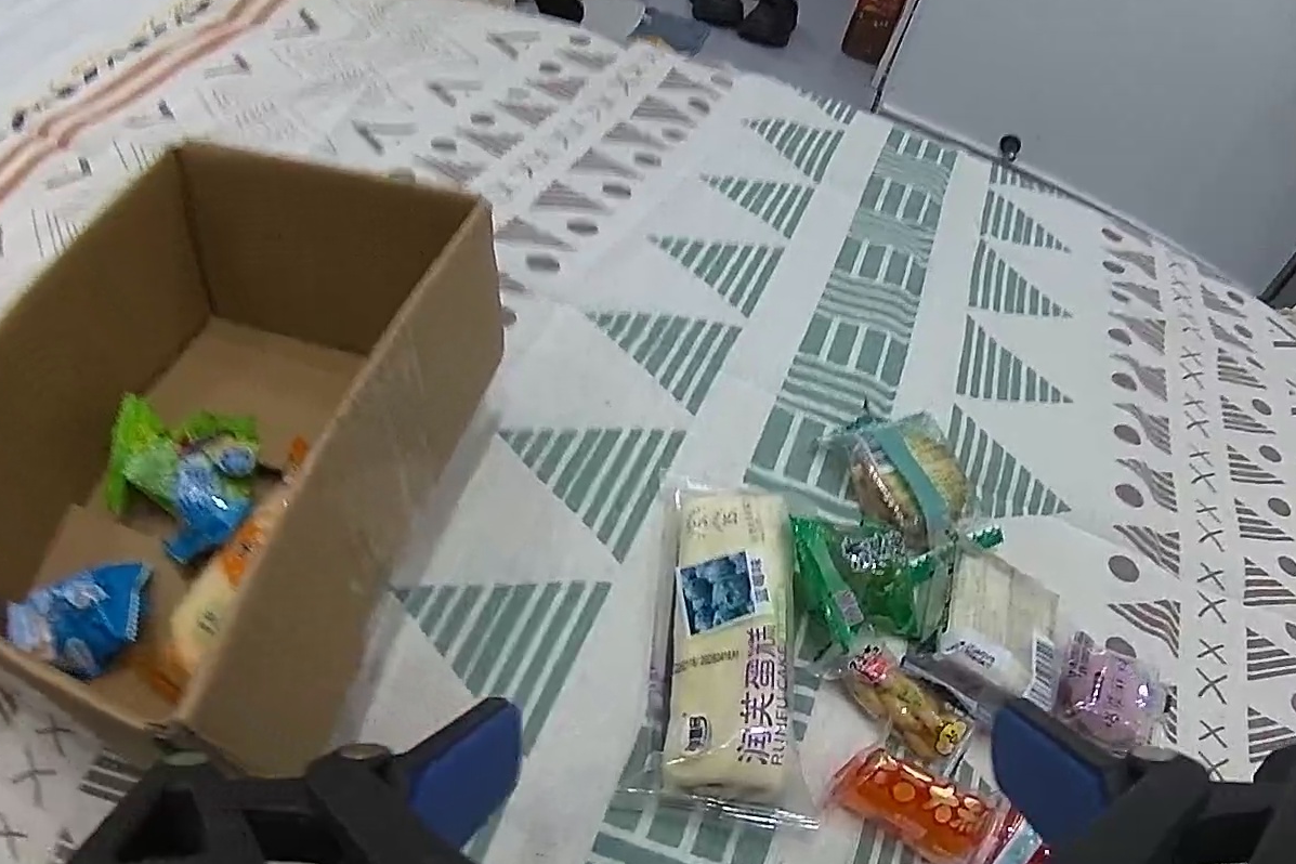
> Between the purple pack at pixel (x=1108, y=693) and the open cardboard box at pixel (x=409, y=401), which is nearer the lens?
The open cardboard box.
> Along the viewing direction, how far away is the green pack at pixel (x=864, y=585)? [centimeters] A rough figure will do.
29 centimeters.
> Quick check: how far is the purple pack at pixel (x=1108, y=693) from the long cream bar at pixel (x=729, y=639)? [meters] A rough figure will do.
0.16 meters.
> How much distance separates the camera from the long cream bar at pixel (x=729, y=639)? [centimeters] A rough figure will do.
26 centimeters.
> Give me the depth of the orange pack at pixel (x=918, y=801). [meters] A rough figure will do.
0.25 meters.
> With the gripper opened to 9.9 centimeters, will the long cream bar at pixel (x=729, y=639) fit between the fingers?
Yes.
